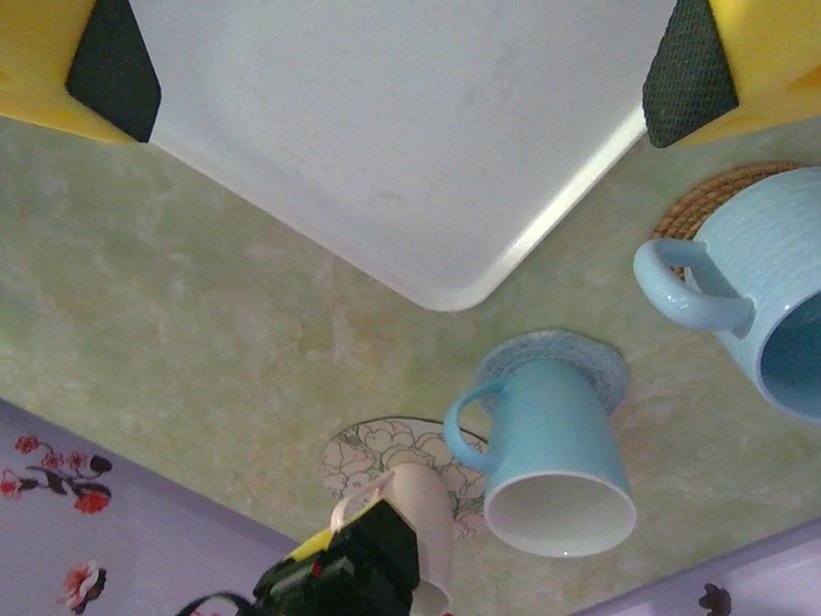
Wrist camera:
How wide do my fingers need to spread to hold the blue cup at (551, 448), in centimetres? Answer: 8.5 cm
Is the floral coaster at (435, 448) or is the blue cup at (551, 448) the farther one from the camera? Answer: the floral coaster
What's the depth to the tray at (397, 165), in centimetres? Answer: 28.9 cm
